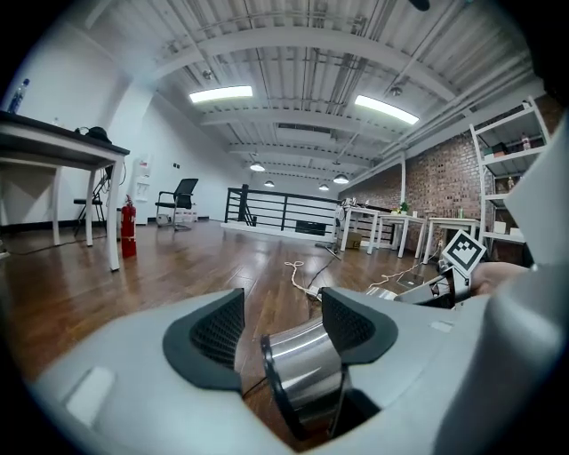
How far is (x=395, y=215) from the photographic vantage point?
2106mm

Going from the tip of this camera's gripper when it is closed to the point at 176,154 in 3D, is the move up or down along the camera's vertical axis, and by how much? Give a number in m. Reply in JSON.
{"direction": "up", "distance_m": 1.729}

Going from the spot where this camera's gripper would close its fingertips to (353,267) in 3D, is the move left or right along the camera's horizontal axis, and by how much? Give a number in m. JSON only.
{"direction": "right", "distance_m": 0.743}

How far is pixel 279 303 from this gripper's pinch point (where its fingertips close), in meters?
0.640

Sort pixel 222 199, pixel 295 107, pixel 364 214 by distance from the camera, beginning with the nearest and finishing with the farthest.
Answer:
pixel 364 214 → pixel 295 107 → pixel 222 199

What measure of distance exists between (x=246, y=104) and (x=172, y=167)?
2.286 meters

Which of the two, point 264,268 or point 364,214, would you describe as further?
point 364,214

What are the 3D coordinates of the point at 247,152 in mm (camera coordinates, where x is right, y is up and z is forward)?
(-1340, 2740, 4618)

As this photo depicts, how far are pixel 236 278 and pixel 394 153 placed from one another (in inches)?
186.49

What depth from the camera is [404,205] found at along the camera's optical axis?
2062 millimetres

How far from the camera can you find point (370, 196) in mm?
4435

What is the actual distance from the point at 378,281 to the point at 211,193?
192.92 inches

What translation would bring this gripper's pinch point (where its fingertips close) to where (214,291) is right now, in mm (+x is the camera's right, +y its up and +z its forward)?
(-384, -311, 538)

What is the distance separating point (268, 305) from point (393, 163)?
4746mm

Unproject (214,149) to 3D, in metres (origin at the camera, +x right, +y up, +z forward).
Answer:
(-2.250, 2.478, 3.802)

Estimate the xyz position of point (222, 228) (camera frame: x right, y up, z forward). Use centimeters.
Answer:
(-133.9, -8.7, 282.4)

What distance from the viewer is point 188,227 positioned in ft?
7.355

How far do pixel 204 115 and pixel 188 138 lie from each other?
794mm

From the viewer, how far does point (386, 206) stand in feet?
11.410

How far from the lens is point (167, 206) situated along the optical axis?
1.819 m

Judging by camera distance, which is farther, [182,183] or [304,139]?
[304,139]

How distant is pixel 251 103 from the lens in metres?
2.464

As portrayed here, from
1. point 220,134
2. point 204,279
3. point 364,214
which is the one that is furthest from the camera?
point 220,134

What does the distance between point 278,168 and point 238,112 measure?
147.58 inches

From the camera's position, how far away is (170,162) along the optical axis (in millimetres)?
2354

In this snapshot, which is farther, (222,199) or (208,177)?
(222,199)

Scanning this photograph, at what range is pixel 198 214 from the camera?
3.807 m
